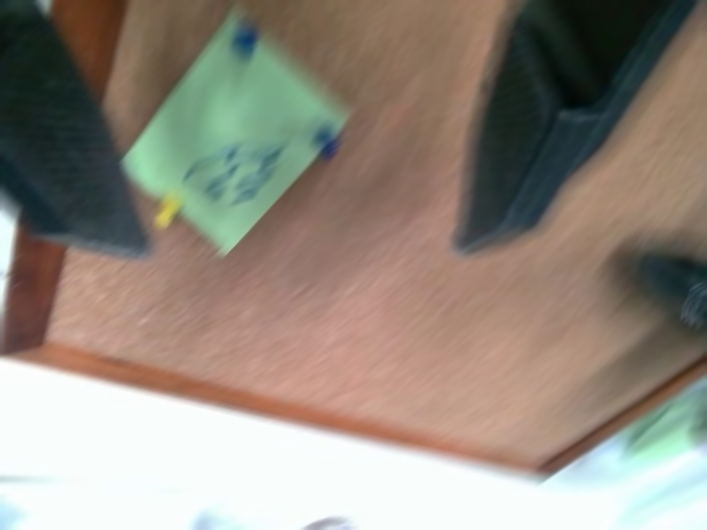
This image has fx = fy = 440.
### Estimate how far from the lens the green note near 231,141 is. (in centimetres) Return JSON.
{"result_cm": 16.3}

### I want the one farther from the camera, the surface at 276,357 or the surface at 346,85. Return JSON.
{"result": "surface at 276,357"}

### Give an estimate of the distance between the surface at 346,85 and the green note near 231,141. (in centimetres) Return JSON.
{"result_cm": 4.8}

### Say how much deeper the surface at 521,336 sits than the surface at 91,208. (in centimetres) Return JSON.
{"result_cm": 17.0}

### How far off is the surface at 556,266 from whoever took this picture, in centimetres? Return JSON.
{"result_cm": 21.8}

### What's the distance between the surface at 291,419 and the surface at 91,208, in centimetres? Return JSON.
{"result_cm": 23.3}

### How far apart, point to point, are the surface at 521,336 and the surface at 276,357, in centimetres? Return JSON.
{"result_cm": 14.0}

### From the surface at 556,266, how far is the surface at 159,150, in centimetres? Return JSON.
{"result_cm": 18.7}

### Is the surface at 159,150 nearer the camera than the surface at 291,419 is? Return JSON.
{"result": true}

